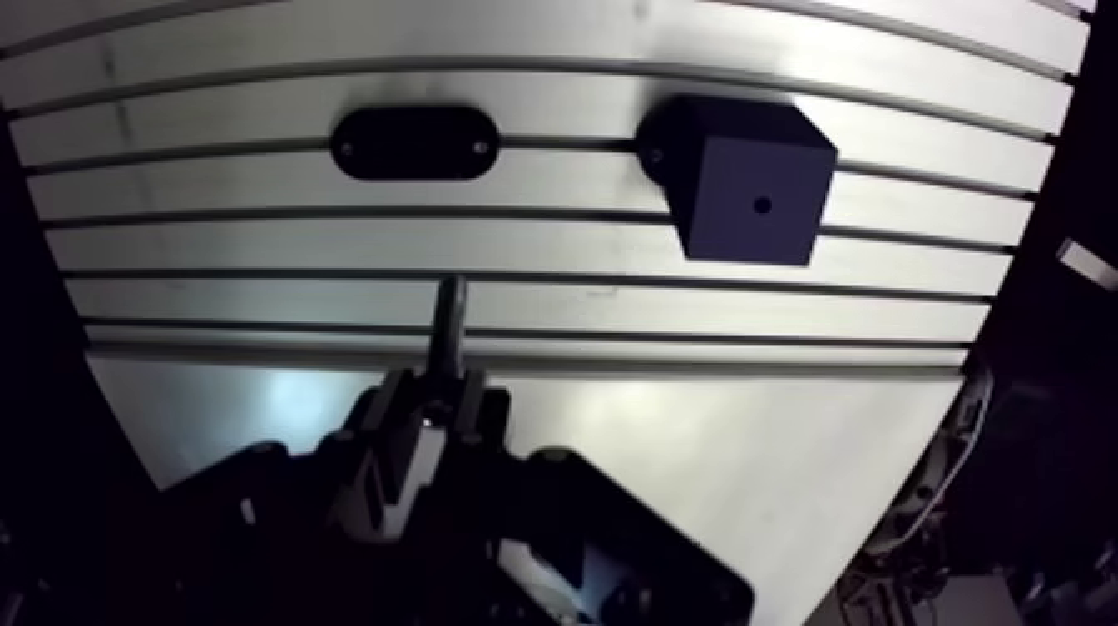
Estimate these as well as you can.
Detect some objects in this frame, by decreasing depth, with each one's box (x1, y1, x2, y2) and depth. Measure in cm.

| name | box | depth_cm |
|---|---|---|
| black oval plate | [329, 107, 501, 180] | 35.7 |
| black block with hole | [637, 95, 838, 265] | 31.3 |

